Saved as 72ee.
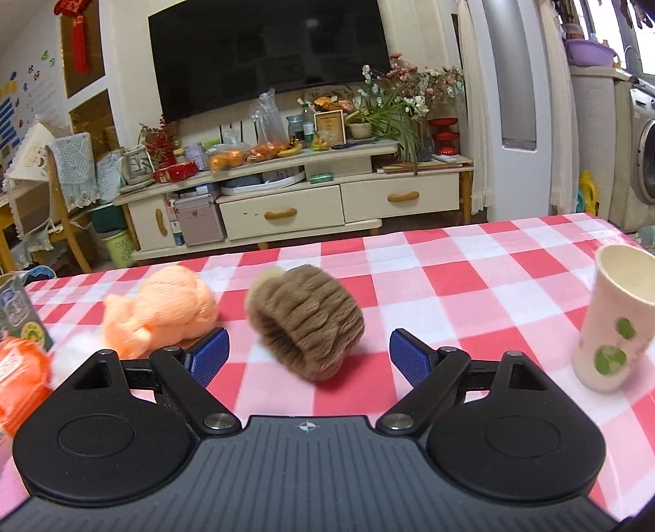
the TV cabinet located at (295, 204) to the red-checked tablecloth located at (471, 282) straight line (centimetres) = 105.8
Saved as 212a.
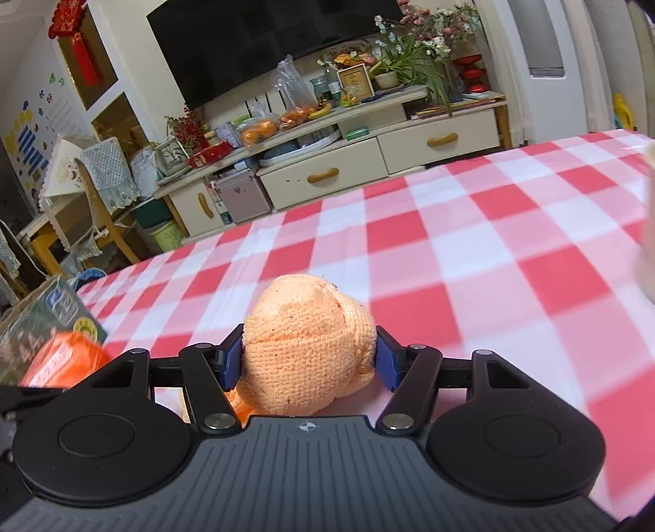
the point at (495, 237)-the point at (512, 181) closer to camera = point at (495, 237)
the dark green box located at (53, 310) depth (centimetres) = 24.3
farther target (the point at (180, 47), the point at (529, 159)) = point at (180, 47)
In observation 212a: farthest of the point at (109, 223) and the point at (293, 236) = point at (109, 223)
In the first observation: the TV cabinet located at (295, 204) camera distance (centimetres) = 126.6
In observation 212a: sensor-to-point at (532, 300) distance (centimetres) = 14.4
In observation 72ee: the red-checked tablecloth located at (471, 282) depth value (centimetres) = 26.1
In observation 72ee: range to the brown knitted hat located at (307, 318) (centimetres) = 17.8
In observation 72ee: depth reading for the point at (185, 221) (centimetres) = 132.1
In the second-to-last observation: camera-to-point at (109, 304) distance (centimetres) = 21.8
